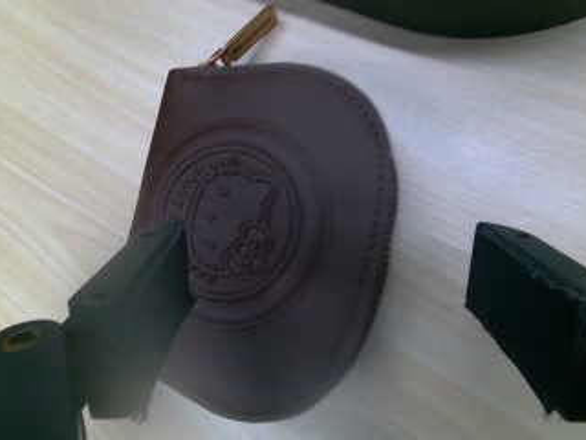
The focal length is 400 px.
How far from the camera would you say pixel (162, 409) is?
It's about 155 mm away.
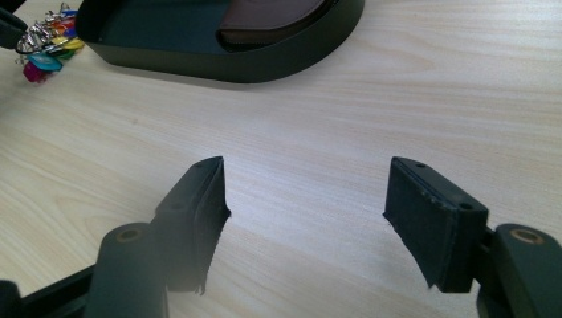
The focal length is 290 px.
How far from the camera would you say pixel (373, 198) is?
It's about 148 mm away.
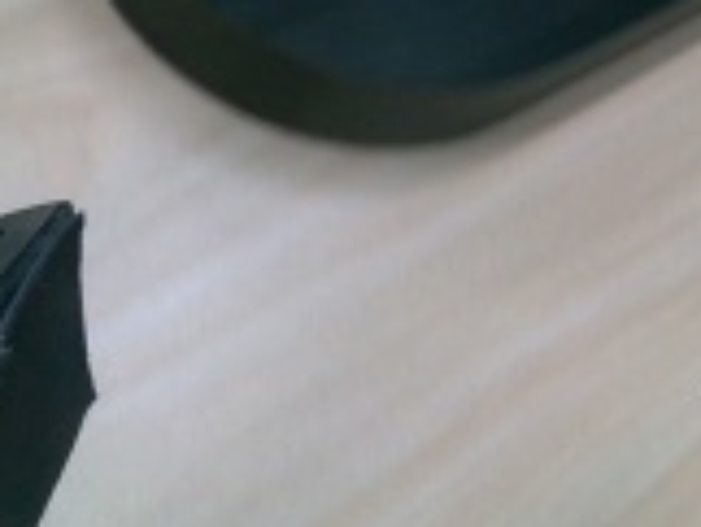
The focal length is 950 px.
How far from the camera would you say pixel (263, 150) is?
It's about 228 mm away.
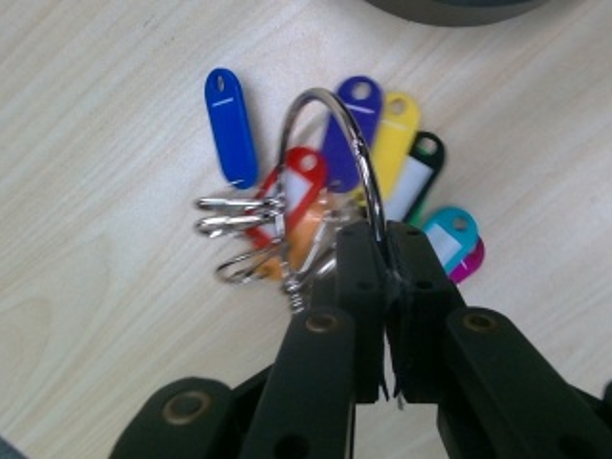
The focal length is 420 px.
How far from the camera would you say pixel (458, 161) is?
It's about 174 mm away.
